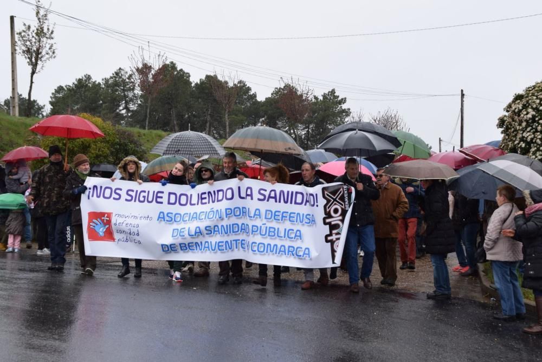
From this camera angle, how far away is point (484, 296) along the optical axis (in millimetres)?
9023

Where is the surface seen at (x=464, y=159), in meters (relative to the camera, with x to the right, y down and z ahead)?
(4.07, -0.45, 12.14)

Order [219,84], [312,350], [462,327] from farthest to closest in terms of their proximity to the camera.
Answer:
1. [219,84]
2. [462,327]
3. [312,350]

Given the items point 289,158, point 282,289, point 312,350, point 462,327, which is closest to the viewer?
point 312,350

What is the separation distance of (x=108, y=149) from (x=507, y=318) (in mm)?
16778

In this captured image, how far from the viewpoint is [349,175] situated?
901 cm

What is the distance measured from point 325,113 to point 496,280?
1859 inches

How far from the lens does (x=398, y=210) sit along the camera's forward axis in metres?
9.63

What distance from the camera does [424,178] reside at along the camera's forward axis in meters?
8.55

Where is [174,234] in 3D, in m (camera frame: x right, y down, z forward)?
(-1.53, 0.85, 9.22)

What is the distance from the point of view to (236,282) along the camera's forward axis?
29.3 ft

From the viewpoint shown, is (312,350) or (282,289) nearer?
(312,350)

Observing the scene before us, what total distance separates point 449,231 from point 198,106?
146ft

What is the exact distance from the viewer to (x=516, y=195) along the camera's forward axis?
7672 millimetres

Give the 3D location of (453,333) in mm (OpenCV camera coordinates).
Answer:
(2096, 1754, 6645)

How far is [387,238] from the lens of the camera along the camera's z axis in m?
9.56

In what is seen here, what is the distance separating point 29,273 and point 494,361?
686cm

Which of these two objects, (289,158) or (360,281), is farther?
(289,158)

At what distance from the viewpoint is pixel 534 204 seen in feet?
22.5

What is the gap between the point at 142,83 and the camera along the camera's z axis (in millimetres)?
42844

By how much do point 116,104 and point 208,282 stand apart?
49.2 m

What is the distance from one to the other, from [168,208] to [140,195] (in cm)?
51

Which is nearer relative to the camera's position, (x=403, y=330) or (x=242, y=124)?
(x=403, y=330)
